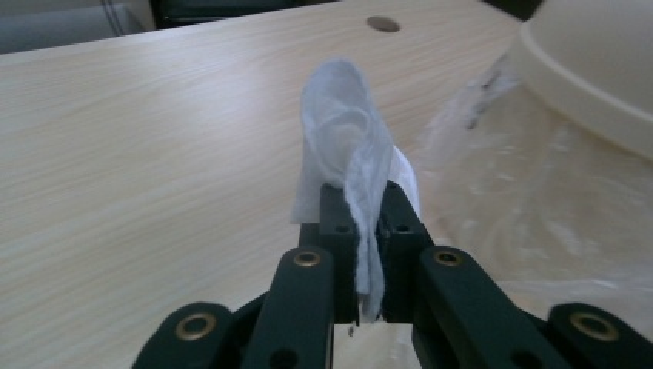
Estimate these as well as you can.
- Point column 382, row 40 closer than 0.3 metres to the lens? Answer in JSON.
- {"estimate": false}
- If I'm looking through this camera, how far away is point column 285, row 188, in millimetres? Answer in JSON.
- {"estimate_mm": 254}
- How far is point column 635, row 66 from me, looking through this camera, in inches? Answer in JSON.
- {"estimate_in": 4.9}
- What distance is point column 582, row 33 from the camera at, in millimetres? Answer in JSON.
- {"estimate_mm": 139}
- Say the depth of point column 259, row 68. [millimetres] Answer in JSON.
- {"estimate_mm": 354}
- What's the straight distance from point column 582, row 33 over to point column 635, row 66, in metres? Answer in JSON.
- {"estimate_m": 0.025}
